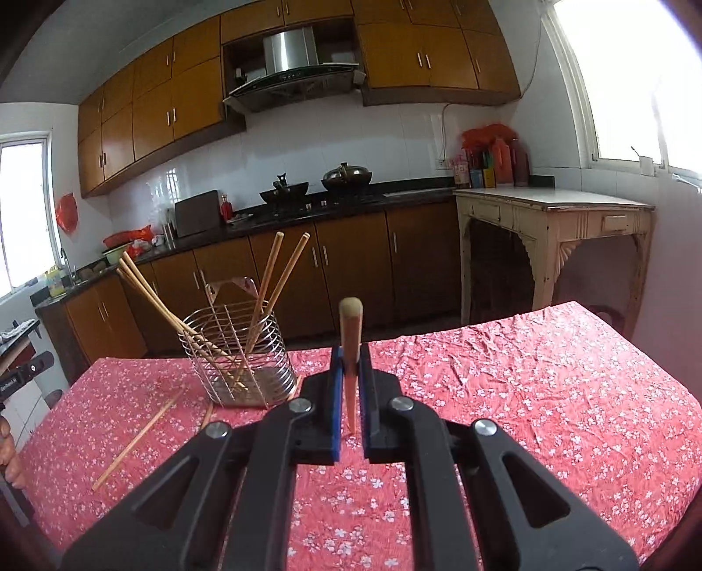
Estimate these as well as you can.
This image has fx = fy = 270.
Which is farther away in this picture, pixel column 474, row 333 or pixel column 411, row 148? Pixel column 411, row 148.
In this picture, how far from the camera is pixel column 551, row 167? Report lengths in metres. 1.26 m.
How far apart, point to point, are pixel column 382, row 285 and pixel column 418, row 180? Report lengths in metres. 0.88 m.
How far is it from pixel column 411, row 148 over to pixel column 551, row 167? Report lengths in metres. 1.02 m.
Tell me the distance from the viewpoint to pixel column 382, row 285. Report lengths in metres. 1.52 m.
